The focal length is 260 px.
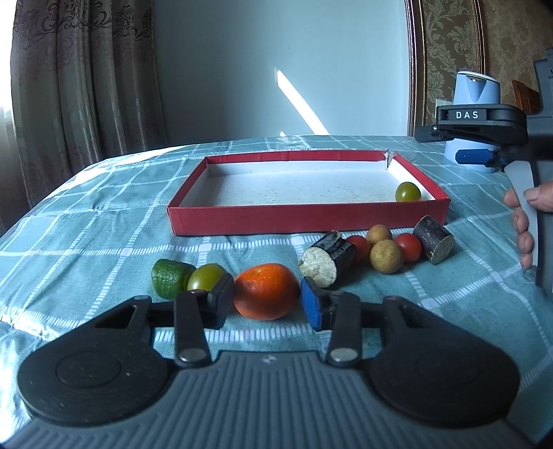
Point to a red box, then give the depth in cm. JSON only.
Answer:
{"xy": [304, 216], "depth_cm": 24.7}

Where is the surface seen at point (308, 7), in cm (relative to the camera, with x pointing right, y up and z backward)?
(17.6, 94.8, -85.8)

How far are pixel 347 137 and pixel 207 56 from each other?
0.853m

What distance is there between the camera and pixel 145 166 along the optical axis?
504 mm

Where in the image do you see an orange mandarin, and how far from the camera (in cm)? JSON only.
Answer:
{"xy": [266, 291], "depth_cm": 13.9}

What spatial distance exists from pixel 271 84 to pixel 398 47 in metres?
0.627

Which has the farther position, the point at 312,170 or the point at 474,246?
the point at 312,170

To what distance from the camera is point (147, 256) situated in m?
0.237

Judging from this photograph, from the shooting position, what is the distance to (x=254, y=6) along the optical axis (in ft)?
2.931

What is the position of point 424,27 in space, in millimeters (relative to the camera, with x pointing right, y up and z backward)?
(658, 806, -704)

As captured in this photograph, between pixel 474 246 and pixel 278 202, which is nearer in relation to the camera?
pixel 474 246

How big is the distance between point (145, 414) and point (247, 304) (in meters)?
0.105

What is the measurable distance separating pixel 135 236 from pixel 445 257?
33.4 centimetres

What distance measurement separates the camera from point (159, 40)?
101.4cm

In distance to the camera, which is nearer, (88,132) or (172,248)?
(172,248)

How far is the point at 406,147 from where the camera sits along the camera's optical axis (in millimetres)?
574

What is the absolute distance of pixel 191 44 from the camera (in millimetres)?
1020

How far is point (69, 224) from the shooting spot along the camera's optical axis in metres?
0.295

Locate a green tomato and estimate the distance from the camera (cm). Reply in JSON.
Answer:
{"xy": [206, 276], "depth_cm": 15.9}

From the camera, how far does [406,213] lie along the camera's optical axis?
0.244 meters
